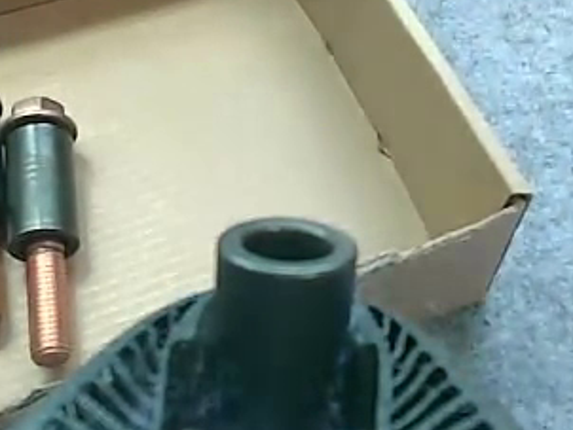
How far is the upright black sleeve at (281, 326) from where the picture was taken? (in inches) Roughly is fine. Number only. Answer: 4
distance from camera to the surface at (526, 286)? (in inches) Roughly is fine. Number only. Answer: 9
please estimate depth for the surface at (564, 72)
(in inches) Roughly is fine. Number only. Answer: 11
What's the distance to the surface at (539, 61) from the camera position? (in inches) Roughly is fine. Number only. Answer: 11
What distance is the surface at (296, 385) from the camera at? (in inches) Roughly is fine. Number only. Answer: 5
